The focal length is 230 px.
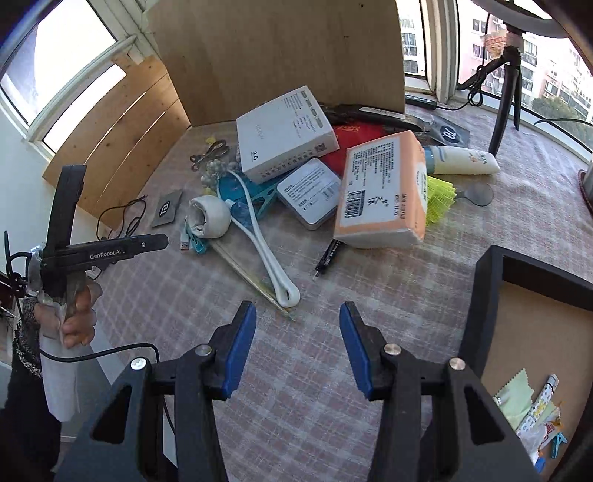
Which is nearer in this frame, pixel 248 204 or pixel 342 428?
pixel 342 428

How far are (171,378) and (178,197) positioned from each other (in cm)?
39.8

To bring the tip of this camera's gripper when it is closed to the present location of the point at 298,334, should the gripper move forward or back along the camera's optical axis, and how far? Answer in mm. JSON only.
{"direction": "forward", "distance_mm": 90}

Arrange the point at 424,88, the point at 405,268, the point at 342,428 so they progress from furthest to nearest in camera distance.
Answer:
the point at 424,88, the point at 405,268, the point at 342,428

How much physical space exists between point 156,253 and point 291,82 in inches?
15.06

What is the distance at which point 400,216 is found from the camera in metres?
0.164

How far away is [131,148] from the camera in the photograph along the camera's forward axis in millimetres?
424

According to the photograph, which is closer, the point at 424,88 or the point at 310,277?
the point at 310,277

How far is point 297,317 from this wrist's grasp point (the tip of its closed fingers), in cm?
10.4

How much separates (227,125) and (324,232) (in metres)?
0.385

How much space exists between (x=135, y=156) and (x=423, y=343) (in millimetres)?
674

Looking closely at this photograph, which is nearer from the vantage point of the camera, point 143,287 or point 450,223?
point 450,223

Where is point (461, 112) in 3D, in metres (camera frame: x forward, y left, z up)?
(0.280, -0.300, 0.244)

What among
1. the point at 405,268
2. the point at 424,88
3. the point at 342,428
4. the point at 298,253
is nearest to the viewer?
the point at 342,428

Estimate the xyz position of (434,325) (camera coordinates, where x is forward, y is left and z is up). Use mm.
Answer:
(180, -132, -76)

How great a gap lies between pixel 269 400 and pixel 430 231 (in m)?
0.249

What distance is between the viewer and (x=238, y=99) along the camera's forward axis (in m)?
0.405

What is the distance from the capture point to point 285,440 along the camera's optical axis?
169 mm

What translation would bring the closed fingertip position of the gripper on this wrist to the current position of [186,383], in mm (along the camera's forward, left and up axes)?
(-71, 37, -8)

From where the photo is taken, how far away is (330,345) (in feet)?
0.673

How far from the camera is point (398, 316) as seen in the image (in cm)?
19.7

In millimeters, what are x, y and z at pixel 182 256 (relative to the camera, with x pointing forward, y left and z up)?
(318, 175, -15)

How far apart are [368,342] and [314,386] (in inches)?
5.69

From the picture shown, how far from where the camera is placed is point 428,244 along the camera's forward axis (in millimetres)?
216

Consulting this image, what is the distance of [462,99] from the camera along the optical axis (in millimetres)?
280

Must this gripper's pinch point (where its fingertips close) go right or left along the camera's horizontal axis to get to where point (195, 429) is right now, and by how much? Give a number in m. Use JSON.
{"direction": "left", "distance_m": 0.028}

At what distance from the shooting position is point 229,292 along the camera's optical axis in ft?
0.869
